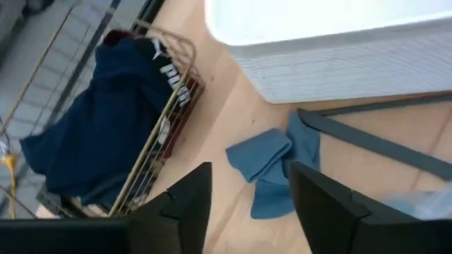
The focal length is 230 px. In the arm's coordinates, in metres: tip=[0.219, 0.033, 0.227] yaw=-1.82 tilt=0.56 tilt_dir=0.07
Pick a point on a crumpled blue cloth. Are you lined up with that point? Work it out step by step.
Crumpled blue cloth: pixel (272, 166)
Where the gripper would land: (265, 169)
Error right in the image ≈ 0.009 m
Error up in the image ≈ 0.004 m
Image right, in the arm's axes = (cos(yaw), sin(yaw)) = (cos(-1.82), sin(-1.82)) = (-0.247, -0.969)
Image up, in the arm's axes = (-sin(yaw), cos(yaw)) = (0.969, -0.247)
Move = error right × image right + error up × image up = 0.009 × (-0.247, -0.969) + 0.004 × (0.969, -0.247) = (0.002, -0.010) m
Target = tip + move = (0.219, 0.033) + (0.002, -0.010) = (0.221, 0.023) m
Length of the move = √(0.002² + (-0.010)²) = 0.010 m
Lined up (within 0.02 m)? 0.010 < 0.02, so yes
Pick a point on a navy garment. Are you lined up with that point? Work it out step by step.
Navy garment: pixel (99, 134)
Where the gripper would land: (265, 169)
Error right in the image ≈ -0.201 m
Error up in the image ≈ 0.045 m
Image right, in the arm's axes = (cos(yaw), sin(yaw)) = (cos(-1.82), sin(-1.82)) = (-0.247, -0.969)
Image up, in the arm's axes = (-sin(yaw), cos(yaw)) = (0.969, -0.247)
Move = error right × image right + error up × image up = -0.201 × (-0.247, -0.969) + 0.045 × (0.969, -0.247) = (0.093, 0.184) m
Target = tip + move = (0.219, 0.033) + (0.093, 0.184) = (0.312, 0.217) m
Length of the move = √(0.093² + 0.184²) = 0.206 m
Lined up (within 0.02 m)? 0.206 ≥ 0.02, so no
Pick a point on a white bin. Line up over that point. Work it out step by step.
White bin: pixel (339, 49)
Where the gripper would land: (265, 169)
Error right in the image ≈ 0.061 m
Error up in the image ≈ 0.082 m
Image right, in the arm's axes = (cos(yaw), sin(yaw)) = (cos(-1.82), sin(-1.82)) = (-0.247, -0.969)
Image up, in the arm's axes = (-sin(yaw), cos(yaw)) = (0.969, -0.247)
Move = error right × image right + error up × image up = 0.061 × (-0.247, -0.969) + 0.082 × (0.969, -0.247) = (0.064, -0.079) m
Target = tip + move = (0.219, 0.033) + (0.064, -0.079) = (0.283, -0.046) m
Length of the move = √(0.064² + (-0.079)²) = 0.102 m
Lined up to begin with (within 0.02 m)? 0.102 ≥ 0.02, so no
